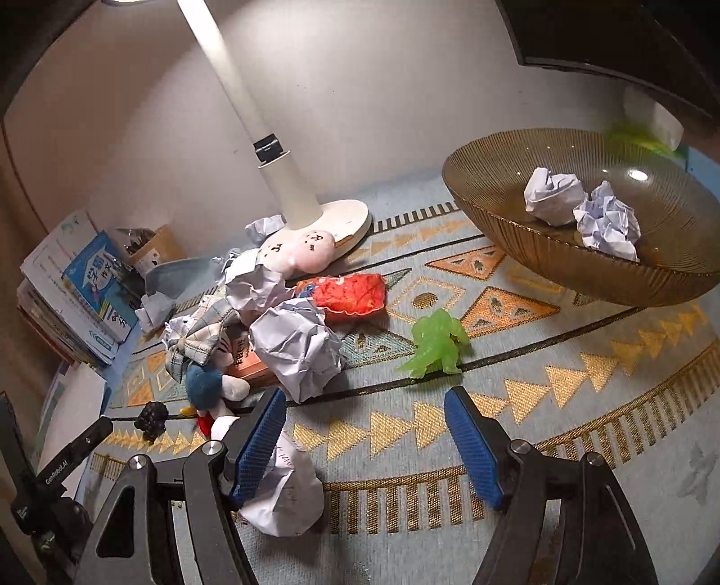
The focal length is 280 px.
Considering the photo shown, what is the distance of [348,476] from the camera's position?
13.8 cm

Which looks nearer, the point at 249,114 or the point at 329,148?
the point at 249,114

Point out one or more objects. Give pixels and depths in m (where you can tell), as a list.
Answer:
- amber bowl [504,212]
- rounder paper ball [555,194]: 0.191 m
- white lamp [293,180]: 0.309 m
- large paper wad [297,347]: 0.147 m

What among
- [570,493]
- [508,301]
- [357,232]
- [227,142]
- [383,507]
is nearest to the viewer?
[570,493]

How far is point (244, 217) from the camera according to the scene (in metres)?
0.414

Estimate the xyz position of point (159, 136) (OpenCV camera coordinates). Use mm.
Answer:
(-341, -306, 292)

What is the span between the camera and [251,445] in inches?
3.08

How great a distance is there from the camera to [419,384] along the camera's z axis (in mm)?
163

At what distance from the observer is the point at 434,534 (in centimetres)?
10.1

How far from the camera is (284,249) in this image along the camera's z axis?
0.824 feet

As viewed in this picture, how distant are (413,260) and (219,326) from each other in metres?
0.175

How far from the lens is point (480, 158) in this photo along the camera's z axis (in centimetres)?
23.1

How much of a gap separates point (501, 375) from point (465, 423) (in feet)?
0.230

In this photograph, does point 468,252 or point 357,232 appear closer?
point 468,252

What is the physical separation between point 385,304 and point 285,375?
4.12 inches

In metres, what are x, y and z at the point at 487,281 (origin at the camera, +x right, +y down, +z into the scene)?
(0.096, -0.029, 0.198)

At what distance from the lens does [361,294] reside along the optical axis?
21.0cm

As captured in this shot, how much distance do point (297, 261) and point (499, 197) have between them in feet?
0.683
